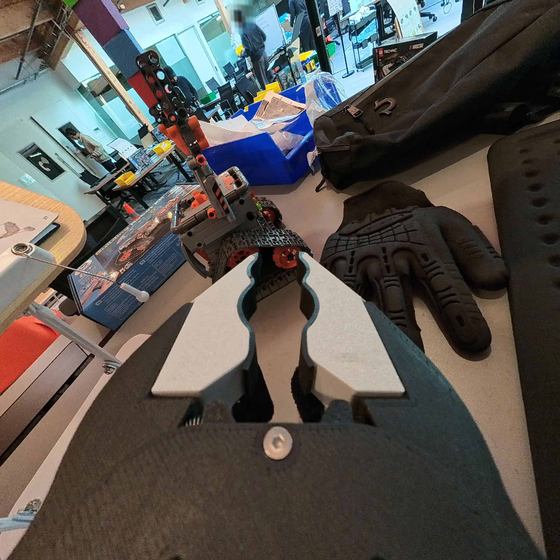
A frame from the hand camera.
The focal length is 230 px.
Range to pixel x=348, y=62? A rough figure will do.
427 centimeters
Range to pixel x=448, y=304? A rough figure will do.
17 centimeters
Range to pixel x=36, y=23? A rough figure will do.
415 centimeters
